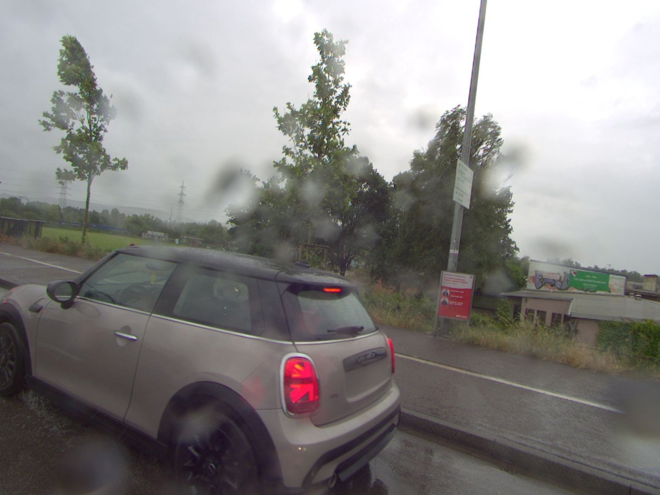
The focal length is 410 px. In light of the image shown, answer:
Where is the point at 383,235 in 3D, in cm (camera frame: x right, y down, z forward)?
(594, -131, 4525)

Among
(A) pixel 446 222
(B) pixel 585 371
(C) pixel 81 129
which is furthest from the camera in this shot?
(A) pixel 446 222

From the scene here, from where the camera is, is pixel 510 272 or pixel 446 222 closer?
pixel 446 222

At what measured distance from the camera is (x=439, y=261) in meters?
34.1

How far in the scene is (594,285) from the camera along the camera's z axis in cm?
4795

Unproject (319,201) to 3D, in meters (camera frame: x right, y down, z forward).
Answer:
(-0.30, -1.24, 11.45)

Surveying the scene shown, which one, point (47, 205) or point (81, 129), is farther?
point (47, 205)

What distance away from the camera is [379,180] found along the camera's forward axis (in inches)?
1576

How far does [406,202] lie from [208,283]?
31.3 meters

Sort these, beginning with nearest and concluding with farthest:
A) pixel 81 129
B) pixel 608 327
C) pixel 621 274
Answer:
pixel 608 327 → pixel 81 129 → pixel 621 274

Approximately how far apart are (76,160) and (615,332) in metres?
22.9

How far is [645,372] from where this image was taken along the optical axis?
21.7 feet

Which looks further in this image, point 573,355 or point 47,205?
point 47,205

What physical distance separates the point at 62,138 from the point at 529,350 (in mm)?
19143

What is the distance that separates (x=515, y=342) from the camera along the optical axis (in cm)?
748

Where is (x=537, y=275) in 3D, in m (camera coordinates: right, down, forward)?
(26.26, 3.41, 51.15)

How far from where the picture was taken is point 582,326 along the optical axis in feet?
54.5

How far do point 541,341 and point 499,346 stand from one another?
0.72 metres

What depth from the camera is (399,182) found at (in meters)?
39.3

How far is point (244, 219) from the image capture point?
142ft

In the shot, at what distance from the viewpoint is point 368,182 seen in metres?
40.3

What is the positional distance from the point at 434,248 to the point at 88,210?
2447cm

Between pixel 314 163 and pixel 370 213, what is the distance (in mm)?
30355
